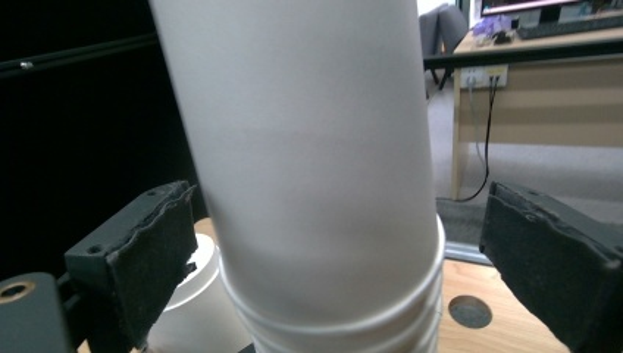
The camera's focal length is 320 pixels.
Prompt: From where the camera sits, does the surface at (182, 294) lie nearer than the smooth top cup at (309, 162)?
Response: No

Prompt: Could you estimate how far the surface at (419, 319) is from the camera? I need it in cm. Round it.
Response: 11 centimetres

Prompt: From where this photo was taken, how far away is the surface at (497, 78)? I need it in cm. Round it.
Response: 129 centimetres

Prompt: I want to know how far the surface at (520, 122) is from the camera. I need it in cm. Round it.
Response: 135 centimetres

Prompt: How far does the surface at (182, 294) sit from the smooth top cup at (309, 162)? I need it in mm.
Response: 143 millimetres

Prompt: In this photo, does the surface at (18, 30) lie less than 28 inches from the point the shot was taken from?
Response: No

